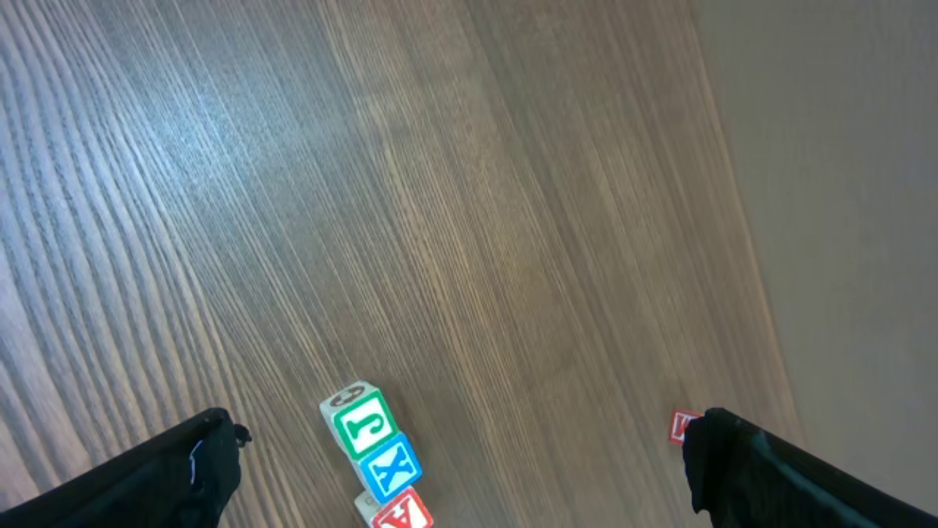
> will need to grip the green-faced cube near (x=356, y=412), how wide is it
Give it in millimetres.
Roughly 32 millimetres.
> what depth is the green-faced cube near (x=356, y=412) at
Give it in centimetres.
25.8 centimetres or so.
